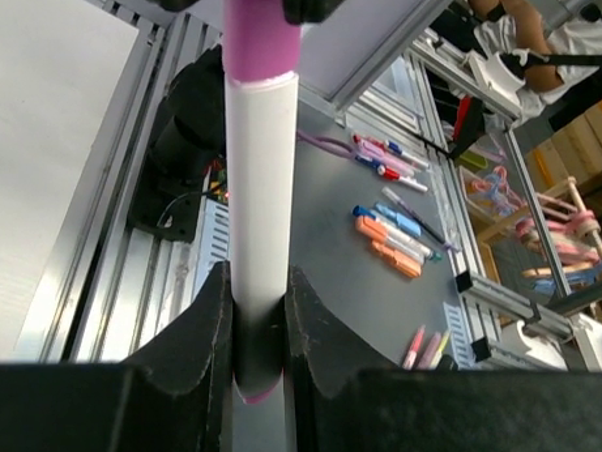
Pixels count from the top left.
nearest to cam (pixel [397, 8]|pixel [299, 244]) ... pixel [299, 244]
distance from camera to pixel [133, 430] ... 0.043m
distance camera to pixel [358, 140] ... 0.825m
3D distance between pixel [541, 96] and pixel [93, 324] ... 1.427m
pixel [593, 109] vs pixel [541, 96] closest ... pixel [541, 96]
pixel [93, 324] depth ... 0.417m
